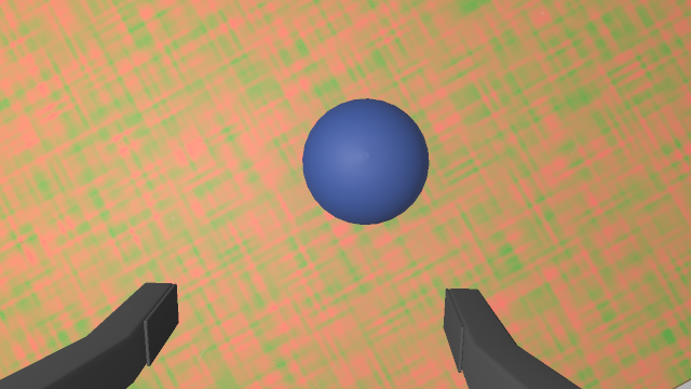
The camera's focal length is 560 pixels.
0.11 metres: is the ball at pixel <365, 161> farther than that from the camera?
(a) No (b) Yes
(b)
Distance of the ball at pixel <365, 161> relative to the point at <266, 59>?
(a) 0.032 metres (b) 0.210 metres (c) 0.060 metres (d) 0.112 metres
(d)
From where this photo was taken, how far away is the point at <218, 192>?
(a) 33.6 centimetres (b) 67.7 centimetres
(a)
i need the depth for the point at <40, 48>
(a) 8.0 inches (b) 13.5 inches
(b)
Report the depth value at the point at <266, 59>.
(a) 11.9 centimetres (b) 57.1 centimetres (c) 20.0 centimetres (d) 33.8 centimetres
(d)
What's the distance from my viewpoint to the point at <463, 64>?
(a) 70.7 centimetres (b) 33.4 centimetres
(b)
